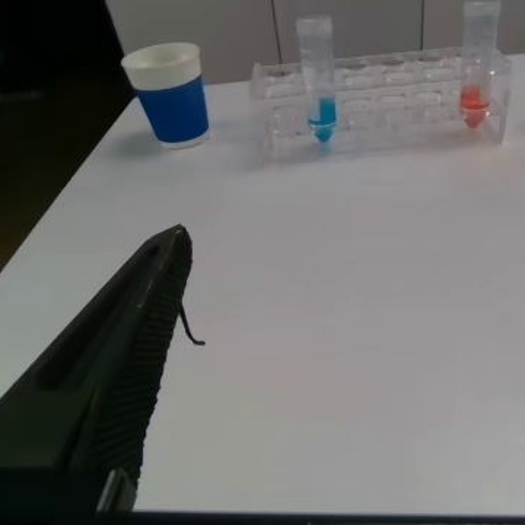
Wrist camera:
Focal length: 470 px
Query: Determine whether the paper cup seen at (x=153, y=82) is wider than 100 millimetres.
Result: no
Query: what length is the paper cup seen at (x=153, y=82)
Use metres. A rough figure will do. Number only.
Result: 0.10
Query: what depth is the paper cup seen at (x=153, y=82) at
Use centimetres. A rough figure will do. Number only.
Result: 46
